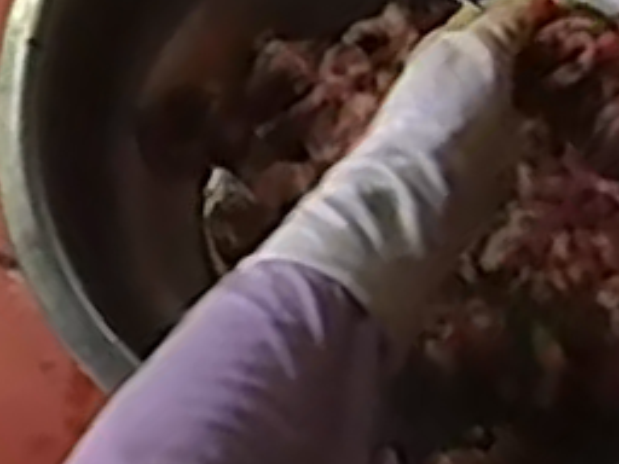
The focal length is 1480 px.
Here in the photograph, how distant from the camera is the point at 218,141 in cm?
80.0

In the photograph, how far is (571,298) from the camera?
727 mm

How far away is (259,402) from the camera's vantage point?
470mm

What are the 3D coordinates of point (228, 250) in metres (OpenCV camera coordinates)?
(-0.043, 0.009, 0.784)

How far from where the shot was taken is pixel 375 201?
558 mm

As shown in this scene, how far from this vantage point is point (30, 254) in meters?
0.647

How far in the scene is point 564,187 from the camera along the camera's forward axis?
769 mm

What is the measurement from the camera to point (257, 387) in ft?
1.556

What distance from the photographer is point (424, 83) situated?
598 mm

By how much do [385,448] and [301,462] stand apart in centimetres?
21.4

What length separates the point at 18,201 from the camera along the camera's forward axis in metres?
0.654

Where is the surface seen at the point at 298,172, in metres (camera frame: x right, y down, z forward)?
(-0.006, -0.031, 0.778)

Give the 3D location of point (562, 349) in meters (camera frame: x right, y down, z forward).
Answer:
(0.123, 0.057, 0.726)

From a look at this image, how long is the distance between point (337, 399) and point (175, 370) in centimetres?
6.2
